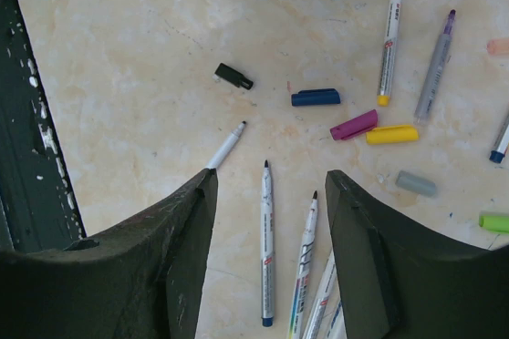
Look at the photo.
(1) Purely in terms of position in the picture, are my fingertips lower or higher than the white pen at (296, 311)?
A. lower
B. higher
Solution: B
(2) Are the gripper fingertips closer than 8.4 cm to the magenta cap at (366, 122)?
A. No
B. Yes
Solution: A
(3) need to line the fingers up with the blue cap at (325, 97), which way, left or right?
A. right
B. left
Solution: A
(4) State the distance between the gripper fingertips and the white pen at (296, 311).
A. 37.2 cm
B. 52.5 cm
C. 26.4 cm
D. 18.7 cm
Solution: D
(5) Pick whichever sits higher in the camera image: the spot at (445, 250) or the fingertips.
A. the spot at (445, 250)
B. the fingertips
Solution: B
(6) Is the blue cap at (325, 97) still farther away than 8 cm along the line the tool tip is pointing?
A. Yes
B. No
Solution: A
